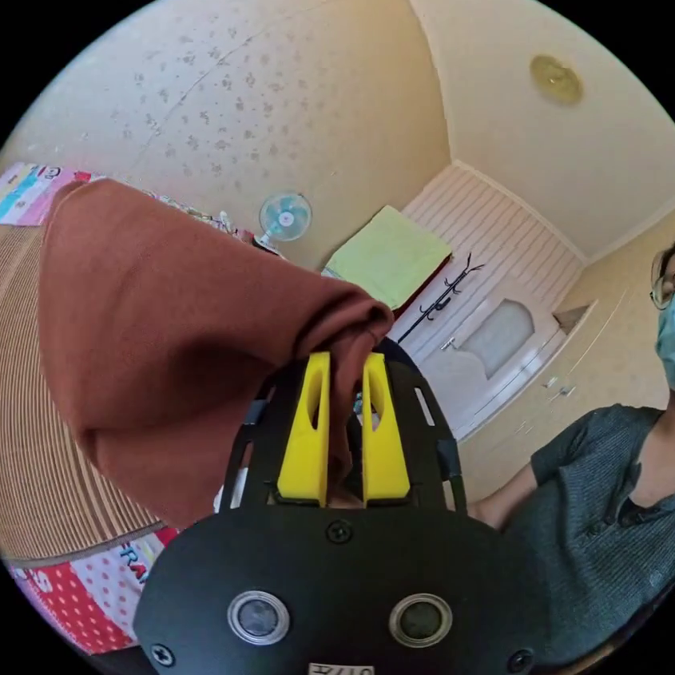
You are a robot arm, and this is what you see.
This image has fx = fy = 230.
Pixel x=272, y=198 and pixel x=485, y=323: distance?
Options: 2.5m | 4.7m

2.5m

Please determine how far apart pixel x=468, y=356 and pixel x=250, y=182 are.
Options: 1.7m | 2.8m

2.8m

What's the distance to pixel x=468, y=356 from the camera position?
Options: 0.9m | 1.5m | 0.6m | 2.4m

2.4m

